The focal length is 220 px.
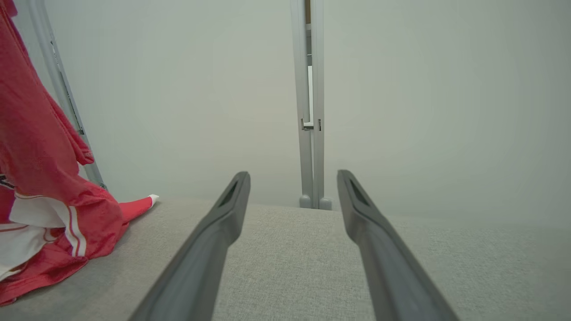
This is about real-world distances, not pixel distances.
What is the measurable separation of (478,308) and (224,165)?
741mm

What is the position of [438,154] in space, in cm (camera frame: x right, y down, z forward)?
(41.7, -1.7, 59.9)

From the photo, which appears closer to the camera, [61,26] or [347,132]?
[347,132]

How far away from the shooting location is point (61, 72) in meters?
0.86

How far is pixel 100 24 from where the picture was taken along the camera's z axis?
29.77 inches

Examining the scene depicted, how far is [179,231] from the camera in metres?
0.39

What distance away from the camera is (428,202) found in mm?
648

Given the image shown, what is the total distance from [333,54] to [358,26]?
0.09 m

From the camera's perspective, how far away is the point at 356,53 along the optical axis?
575 millimetres

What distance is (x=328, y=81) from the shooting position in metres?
0.62

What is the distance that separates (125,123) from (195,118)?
343 millimetres

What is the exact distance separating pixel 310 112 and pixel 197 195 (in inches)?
22.45

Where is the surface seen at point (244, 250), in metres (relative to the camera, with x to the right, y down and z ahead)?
(-0.063, 0.136, 0.334)

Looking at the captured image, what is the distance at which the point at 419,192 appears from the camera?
647mm

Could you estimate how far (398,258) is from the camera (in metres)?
0.07

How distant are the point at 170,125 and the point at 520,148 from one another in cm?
107.0

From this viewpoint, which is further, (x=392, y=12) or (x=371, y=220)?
(x=392, y=12)

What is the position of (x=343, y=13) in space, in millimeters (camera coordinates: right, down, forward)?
(145, -378, 555)

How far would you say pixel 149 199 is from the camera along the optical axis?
1.614 feet

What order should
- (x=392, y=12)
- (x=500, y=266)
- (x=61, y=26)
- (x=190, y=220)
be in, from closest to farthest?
(x=500, y=266), (x=190, y=220), (x=392, y=12), (x=61, y=26)

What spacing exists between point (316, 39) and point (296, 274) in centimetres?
57.0

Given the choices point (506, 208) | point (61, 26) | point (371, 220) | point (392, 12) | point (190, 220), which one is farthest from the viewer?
point (61, 26)

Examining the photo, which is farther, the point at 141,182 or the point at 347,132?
the point at 141,182
